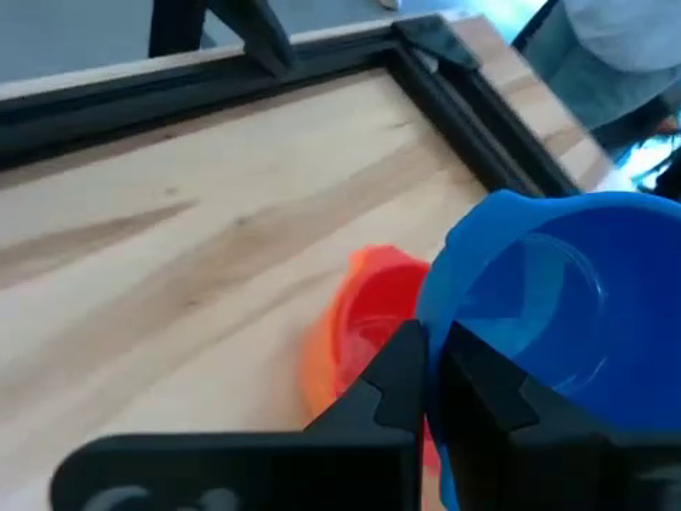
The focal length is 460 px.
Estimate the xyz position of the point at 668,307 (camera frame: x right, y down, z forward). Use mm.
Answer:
(92, 14, 119)

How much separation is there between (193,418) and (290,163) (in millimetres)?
150

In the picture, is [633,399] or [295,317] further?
[295,317]

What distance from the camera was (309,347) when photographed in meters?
0.229

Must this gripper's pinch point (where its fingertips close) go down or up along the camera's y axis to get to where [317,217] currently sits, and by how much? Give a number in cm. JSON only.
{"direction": "up", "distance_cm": 4.2}

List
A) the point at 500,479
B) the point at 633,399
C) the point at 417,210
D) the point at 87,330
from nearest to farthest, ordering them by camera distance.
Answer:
the point at 500,479 → the point at 633,399 → the point at 87,330 → the point at 417,210

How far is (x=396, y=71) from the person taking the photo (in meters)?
0.358

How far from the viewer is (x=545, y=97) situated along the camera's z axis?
461 millimetres

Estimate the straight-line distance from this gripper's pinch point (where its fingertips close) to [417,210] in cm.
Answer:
20.6

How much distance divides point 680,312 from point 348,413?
107 mm

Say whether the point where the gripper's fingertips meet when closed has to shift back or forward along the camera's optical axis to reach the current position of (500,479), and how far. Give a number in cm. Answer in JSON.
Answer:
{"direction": "back", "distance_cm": 4.8}

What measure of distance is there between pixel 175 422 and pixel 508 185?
0.878 feet

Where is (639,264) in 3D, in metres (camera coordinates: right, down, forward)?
(0.082, 0.002, 0.119)

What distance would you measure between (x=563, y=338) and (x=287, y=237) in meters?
0.157

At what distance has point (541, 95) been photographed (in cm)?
45.7

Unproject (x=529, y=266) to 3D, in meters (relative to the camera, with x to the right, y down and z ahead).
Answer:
(0.055, 0.003, 0.128)

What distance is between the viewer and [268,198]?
261mm

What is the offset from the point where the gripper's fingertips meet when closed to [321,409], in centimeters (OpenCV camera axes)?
(-2.9, 5.0, 10.3)

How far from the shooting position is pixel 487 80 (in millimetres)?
380

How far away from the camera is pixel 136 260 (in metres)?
0.217

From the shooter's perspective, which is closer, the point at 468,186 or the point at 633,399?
the point at 633,399

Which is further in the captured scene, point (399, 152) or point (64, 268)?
point (399, 152)

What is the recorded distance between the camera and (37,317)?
0.629 ft

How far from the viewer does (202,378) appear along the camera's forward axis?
20.4cm

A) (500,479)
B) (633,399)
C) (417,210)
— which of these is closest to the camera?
(500,479)

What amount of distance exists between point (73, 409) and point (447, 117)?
294 mm

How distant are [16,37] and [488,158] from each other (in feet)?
4.257
